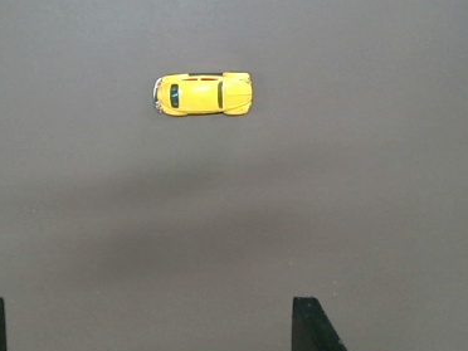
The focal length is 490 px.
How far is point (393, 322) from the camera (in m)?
0.605
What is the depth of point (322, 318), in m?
0.136
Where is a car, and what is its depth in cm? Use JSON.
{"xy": [203, 93], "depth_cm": 52.6}
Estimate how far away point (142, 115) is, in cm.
55.0
